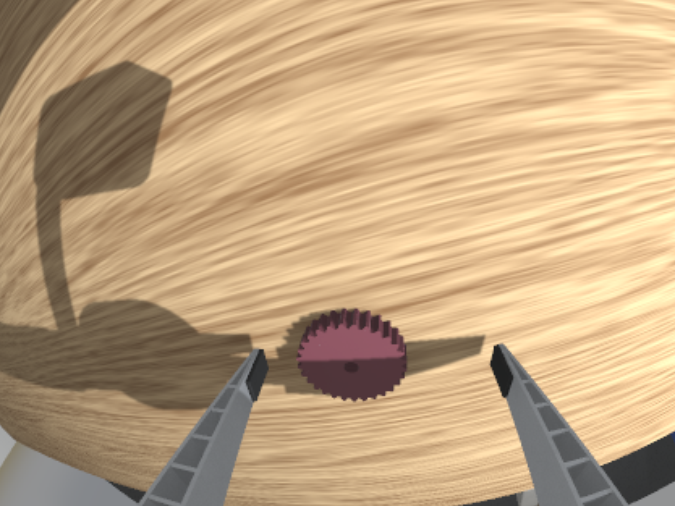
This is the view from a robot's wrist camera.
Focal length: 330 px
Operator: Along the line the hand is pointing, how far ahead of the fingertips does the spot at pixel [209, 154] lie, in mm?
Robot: 8 mm
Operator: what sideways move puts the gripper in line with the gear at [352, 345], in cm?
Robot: left by 1.2 cm
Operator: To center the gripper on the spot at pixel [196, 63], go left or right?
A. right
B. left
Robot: B
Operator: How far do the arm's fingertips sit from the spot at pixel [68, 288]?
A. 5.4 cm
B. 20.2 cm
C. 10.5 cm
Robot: B
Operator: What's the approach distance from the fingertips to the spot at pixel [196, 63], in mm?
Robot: 6 mm
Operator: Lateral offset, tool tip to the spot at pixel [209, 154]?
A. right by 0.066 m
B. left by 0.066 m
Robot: B
